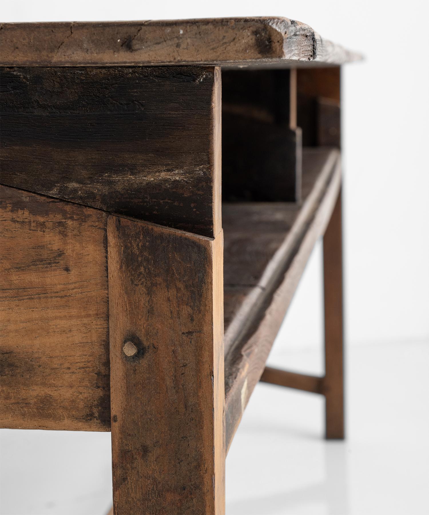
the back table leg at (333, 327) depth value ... 196.8 cm
